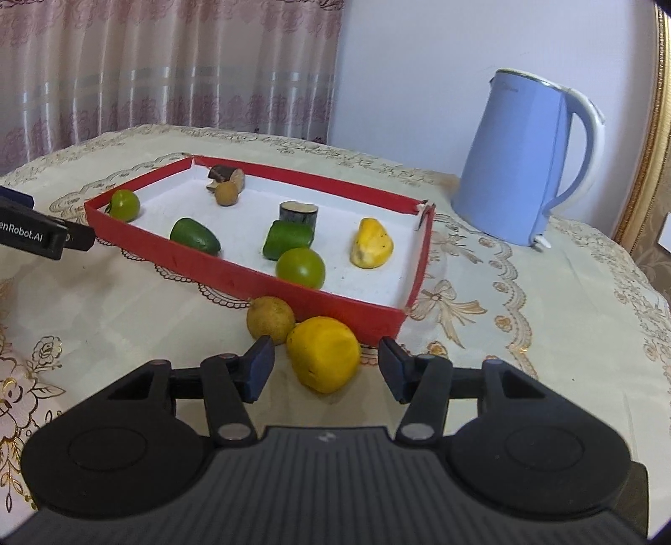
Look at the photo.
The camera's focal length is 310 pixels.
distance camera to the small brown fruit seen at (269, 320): 17.6 centimetres
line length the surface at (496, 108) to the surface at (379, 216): 22.7 centimetres
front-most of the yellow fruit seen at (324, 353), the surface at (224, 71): The yellow fruit seen at (324, 353)
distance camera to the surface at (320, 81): 123.1 centimetres
